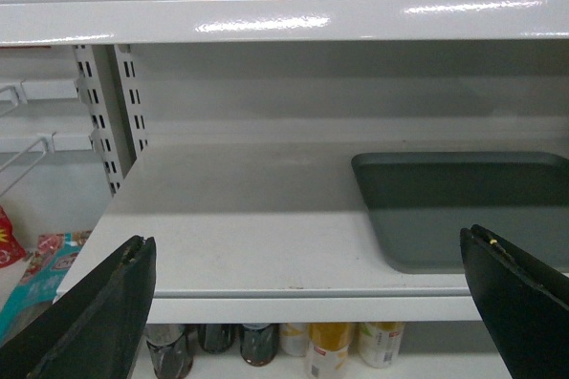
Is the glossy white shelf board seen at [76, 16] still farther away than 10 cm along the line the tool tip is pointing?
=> yes
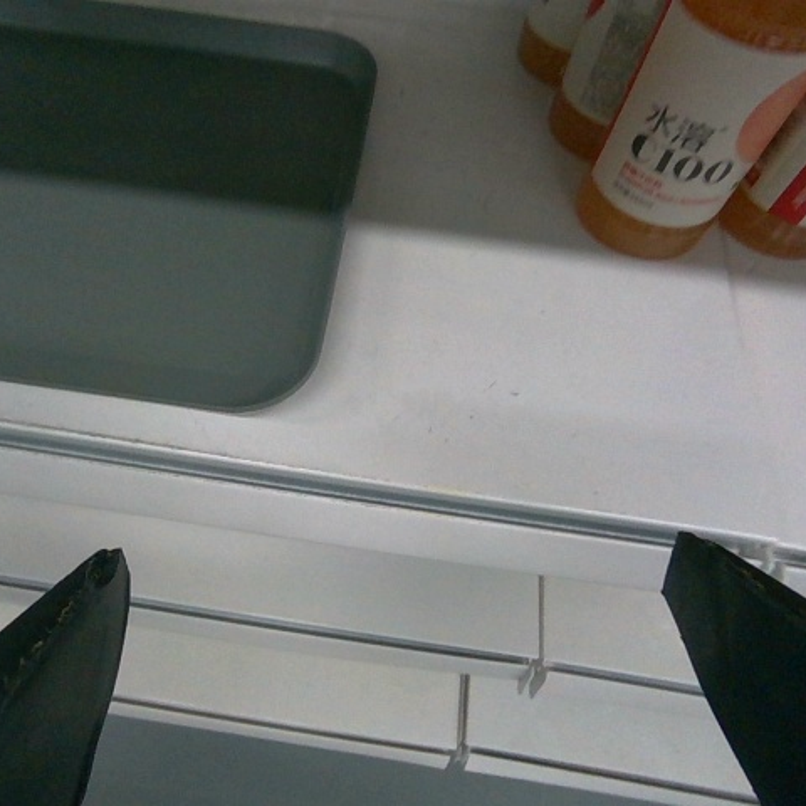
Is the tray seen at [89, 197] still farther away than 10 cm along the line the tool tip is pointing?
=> yes
